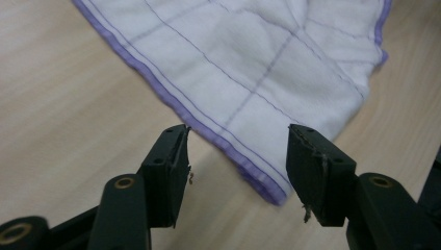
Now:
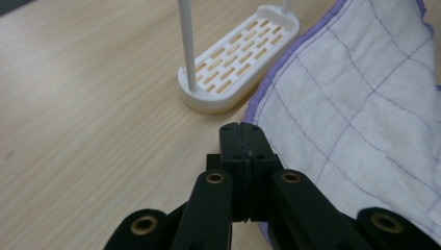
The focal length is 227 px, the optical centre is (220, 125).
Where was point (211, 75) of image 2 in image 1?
out of view
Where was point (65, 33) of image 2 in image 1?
out of view
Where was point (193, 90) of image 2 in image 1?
out of view
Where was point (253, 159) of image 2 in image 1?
on the gripper
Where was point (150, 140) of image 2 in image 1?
out of view
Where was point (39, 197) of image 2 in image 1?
out of view
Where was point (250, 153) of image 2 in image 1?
on the gripper
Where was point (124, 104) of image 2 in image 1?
out of view
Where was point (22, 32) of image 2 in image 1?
out of view
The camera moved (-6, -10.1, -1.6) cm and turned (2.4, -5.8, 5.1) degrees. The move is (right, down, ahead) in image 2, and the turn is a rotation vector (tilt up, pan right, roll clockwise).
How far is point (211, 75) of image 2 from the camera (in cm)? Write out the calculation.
Same point in image 1: out of view, so can't triangulate
Depth by eye ≈ 23.6 cm
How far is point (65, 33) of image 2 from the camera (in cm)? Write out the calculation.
Same point in image 1: out of view, so can't triangulate
Depth by eye ≈ 28.3 cm
